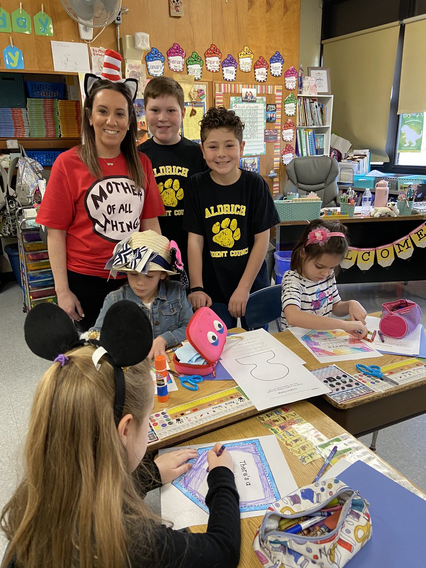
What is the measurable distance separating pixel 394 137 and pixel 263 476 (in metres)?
5.89

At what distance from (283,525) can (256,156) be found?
4.50 metres

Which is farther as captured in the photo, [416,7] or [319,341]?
[416,7]

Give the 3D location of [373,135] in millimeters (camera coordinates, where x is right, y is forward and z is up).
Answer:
(2276, 5832, 2108)

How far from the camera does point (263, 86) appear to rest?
4594 millimetres

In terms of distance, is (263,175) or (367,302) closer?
(367,302)

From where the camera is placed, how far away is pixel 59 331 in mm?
711

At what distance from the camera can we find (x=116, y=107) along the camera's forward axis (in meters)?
1.56

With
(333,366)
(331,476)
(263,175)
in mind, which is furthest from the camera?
(263,175)

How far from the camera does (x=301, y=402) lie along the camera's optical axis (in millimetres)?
1145

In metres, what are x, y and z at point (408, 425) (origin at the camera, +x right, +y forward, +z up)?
(1.00, 2.10, -0.73)

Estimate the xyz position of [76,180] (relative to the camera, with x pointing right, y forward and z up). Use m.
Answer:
(-0.53, 1.59, 0.40)

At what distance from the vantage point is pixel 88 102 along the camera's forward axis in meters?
1.59

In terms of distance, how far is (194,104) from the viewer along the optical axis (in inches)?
166

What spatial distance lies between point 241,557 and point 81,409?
0.40 meters

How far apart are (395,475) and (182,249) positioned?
1.38 meters

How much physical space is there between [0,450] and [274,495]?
162 cm

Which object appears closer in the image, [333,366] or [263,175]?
[333,366]

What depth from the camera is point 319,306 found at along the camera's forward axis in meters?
1.79

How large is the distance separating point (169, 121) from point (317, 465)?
1.52 metres

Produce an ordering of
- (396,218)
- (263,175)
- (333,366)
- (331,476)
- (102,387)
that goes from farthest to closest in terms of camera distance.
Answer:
1. (263,175)
2. (396,218)
3. (333,366)
4. (331,476)
5. (102,387)

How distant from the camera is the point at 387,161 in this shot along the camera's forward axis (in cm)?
577

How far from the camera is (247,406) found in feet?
3.62
